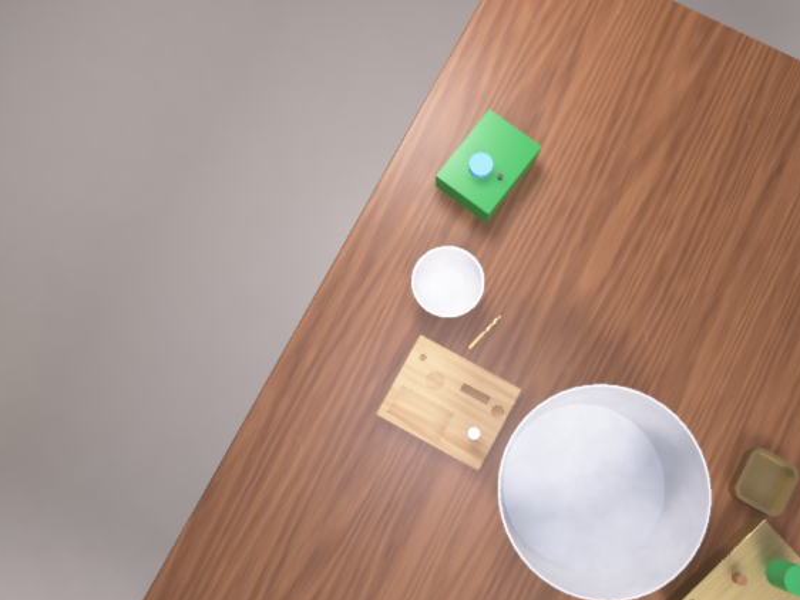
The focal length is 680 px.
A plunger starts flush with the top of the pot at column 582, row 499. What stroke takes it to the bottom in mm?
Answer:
104 millimeters
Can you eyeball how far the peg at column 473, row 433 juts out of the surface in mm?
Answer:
17 millimeters
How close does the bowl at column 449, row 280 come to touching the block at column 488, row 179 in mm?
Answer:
58 millimeters
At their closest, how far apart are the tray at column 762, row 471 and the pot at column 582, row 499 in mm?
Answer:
78 millimeters
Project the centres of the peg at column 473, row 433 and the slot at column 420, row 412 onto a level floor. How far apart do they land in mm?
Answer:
74 millimeters
